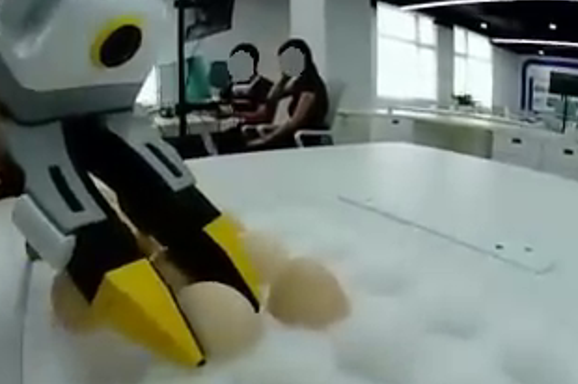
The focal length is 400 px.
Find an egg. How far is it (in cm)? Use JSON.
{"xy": [308, 297], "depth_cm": 19.1}
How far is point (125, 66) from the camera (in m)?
0.162
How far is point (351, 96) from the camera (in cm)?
440.3
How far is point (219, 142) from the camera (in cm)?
240.2
